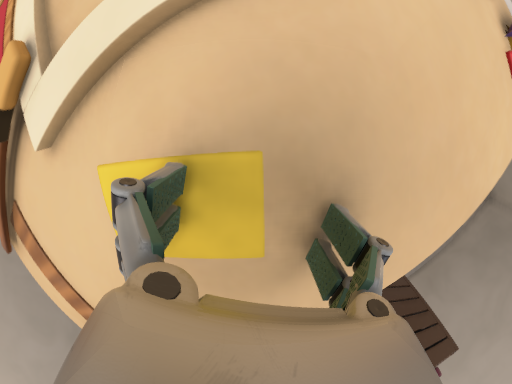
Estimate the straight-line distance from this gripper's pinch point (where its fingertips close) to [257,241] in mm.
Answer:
28

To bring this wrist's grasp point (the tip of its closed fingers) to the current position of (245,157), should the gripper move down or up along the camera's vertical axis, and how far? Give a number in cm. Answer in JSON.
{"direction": "up", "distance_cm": 4.2}

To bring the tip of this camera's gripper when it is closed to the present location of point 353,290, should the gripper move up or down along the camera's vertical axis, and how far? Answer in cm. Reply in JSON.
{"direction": "down", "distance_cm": 1.8}

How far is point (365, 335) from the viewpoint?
3.0 cm

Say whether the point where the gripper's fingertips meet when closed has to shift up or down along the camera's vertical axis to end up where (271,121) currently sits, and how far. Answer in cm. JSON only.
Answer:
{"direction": "up", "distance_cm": 6.5}

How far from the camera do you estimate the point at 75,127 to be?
0.110 meters

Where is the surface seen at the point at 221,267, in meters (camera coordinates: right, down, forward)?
(-0.030, 0.065, 0.158)

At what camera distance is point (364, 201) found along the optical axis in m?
0.141

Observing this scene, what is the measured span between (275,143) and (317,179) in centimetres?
4.0

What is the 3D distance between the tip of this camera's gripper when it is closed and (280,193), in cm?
2.8

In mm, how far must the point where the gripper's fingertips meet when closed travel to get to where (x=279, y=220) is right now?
26

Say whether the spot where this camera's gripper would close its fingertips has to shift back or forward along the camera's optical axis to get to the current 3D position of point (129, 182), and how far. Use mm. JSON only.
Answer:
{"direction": "back", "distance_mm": 57}

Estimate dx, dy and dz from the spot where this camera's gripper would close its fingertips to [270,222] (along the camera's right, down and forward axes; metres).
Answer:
(0.013, 0.003, 0.017)

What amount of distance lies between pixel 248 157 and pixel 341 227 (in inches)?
2.92

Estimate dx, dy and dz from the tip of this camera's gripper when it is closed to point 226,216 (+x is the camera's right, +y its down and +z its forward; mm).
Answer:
(-19, -2, 13)

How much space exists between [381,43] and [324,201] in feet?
0.449

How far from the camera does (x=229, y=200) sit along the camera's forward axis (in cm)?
13.6

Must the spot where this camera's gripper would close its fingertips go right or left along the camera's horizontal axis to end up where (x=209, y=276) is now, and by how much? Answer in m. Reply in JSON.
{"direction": "left", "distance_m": 0.040}

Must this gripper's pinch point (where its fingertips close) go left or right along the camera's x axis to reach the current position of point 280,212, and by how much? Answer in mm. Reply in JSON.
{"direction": "right", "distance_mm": 20}

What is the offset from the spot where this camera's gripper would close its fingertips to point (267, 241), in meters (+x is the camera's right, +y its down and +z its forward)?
(0.011, 0.019, 0.022)
